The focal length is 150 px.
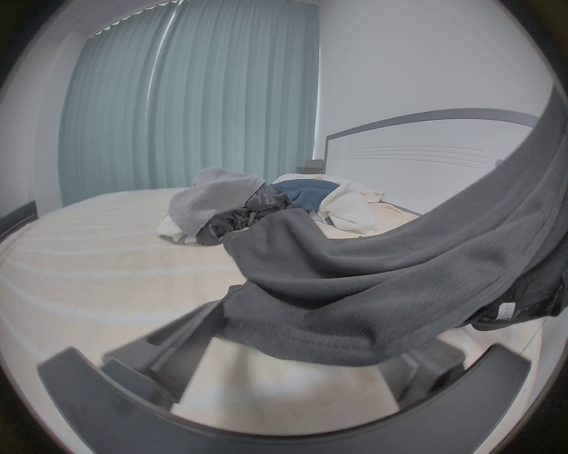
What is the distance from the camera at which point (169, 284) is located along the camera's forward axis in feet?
0.495

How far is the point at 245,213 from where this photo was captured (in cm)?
33.3

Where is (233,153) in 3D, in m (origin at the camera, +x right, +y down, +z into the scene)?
(-0.469, -0.687, 1.310)

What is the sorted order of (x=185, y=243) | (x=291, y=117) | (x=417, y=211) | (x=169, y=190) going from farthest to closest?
(x=291, y=117) > (x=169, y=190) > (x=417, y=211) > (x=185, y=243)

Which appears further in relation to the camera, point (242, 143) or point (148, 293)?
point (242, 143)

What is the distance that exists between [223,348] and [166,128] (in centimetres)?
173.5

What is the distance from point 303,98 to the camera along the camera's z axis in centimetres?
127.4

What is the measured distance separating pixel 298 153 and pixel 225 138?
74.2cm

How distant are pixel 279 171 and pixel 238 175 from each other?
1.273 m

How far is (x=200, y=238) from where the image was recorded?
24.0cm

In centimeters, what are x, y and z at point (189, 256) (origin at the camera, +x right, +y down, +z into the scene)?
(-14.5, 4.5, 21.1)

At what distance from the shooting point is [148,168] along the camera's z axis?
1.128 meters

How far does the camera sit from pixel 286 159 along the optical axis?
1498mm

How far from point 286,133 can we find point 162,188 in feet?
4.406

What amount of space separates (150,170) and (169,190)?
0.651m

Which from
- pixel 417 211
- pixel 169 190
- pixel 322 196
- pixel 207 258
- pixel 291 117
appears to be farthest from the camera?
pixel 291 117

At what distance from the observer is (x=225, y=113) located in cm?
115.5

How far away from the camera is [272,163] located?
1.465 meters

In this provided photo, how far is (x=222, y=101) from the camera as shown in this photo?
3.608 ft

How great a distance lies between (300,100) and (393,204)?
1.386 meters

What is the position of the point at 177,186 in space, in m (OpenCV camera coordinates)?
(-1.021, -0.386, 1.281)

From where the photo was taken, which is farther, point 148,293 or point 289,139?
point 289,139

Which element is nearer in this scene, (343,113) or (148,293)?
(148,293)
